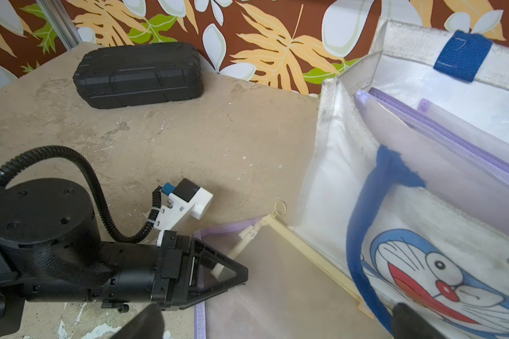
**Could you tell me how far to the left or right the canvas bag at pixel (333, 180) is from the fingers (m)?**
right: 0.054m

**With respect to the gripper, is the pencil pouch at pixel (297, 266) located on the left or on the right?**
right

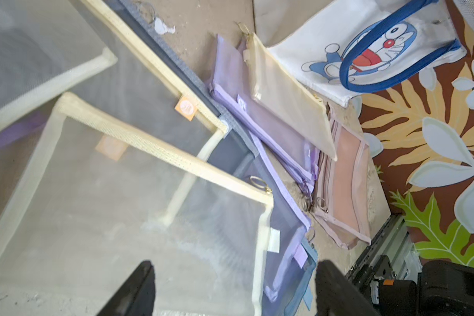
**Could you tell me how far to the left or right the large cream-trimmed pouch at pixel (128, 213) is from the fingers (m)?**
left: 0.092m

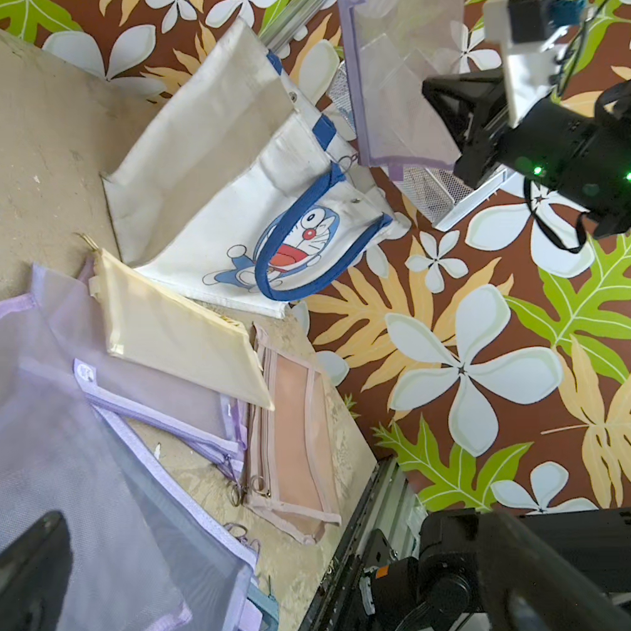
**Could you tell me how far to the left or right the canvas bag at pixel (218, 189) is from the fingers (m)?**
left: 0.056m

